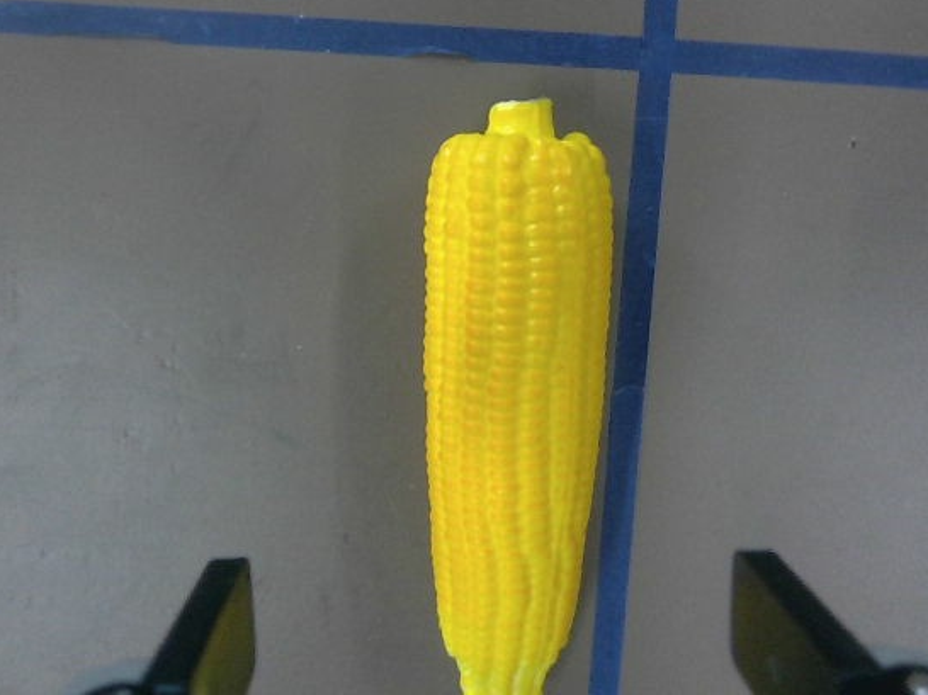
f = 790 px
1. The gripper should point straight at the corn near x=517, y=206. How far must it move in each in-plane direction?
0.4 in right and 2.9 in up
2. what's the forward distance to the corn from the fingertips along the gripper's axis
1.6 in
